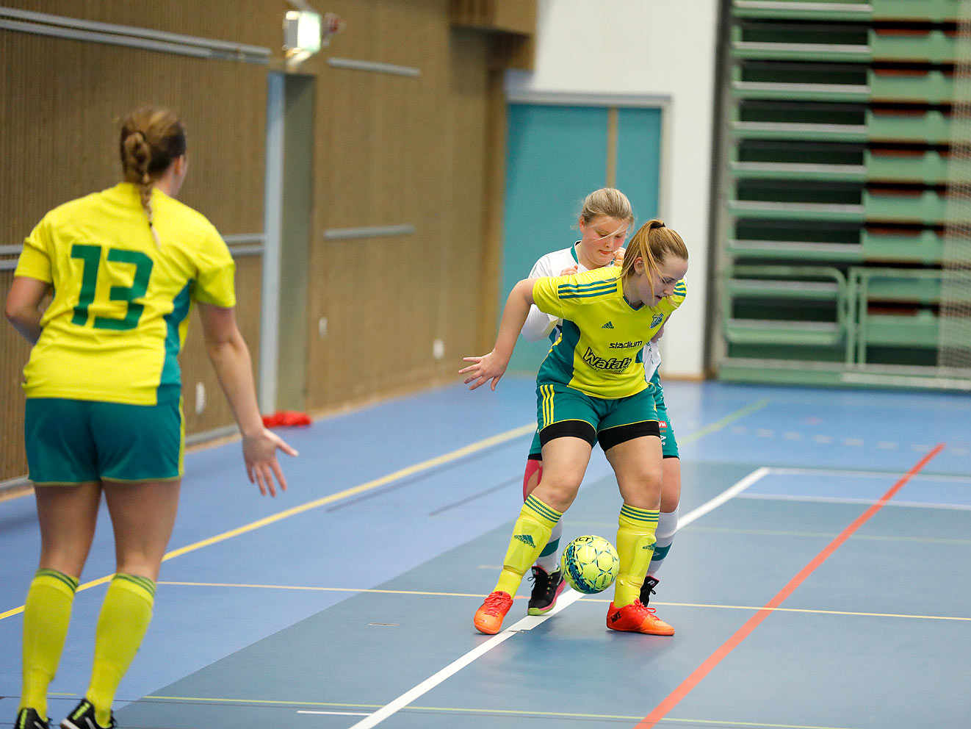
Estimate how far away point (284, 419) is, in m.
20.984
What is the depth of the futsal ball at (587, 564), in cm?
984.4
